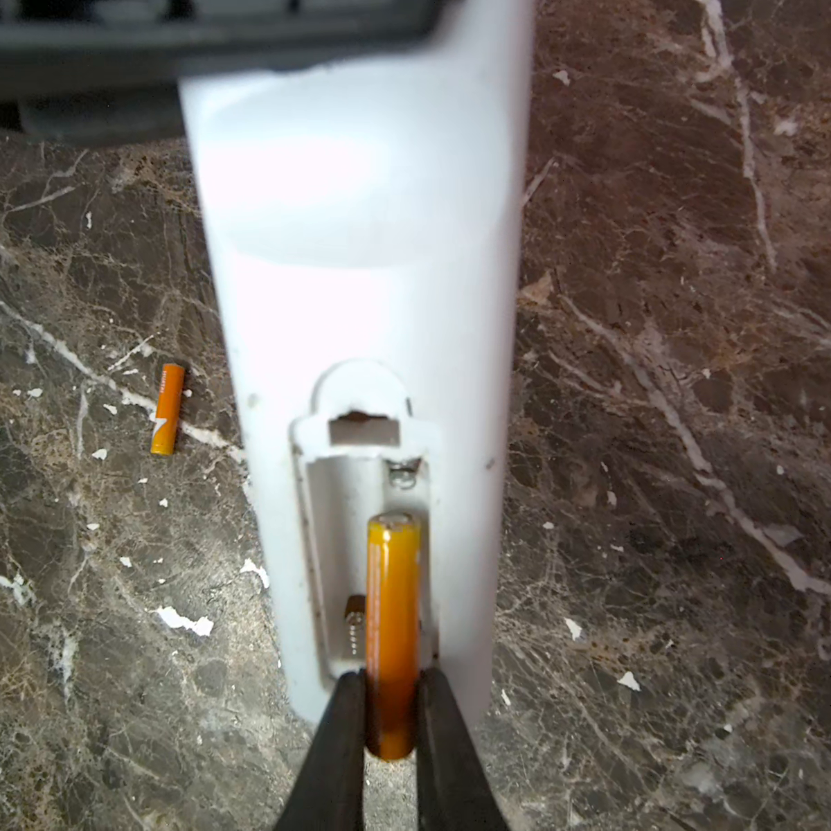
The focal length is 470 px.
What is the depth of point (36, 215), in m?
0.27
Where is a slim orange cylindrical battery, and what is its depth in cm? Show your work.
Location: (394, 529)
Endpoints: (390, 760), (394, 513)
Size in the image = √((394 - 390)² + (760 - 513)²) = 247 px
Real size ≈ 4.2 cm
Distance = focal length · real size / size in the image = 470 · 4.2 / 247 = 8.0 cm
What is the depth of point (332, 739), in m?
0.07
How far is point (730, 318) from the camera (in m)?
0.20
